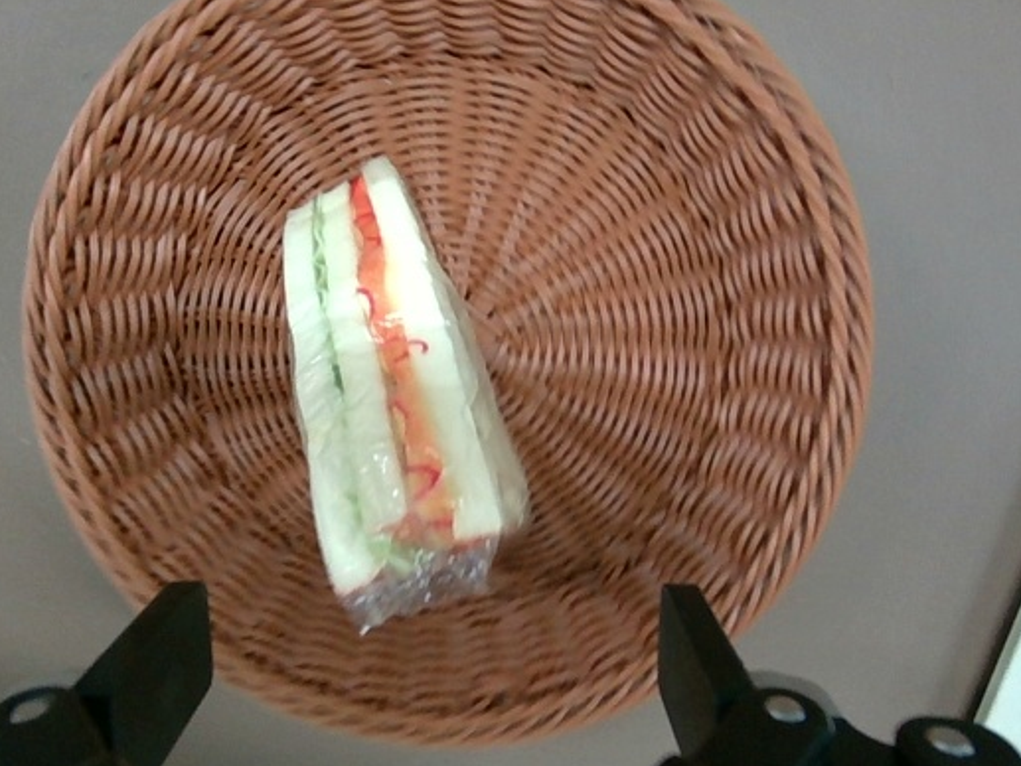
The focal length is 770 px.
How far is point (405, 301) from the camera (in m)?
0.24
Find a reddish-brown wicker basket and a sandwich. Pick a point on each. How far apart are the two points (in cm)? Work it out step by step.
Reddish-brown wicker basket: pixel (672, 241), depth ≈ 30.1 cm
Sandwich: pixel (392, 393), depth ≈ 22.0 cm
Offset in the image plane ≈ 11.3 cm
Depth offset = 30.1 − 22.0 = 8.1 cm
Straight-line distance = √(offset in the image plane² + depth offset²) = √(11.3² + 8.1²) = 13.9 cm
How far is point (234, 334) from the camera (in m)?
0.30
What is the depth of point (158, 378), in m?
0.30
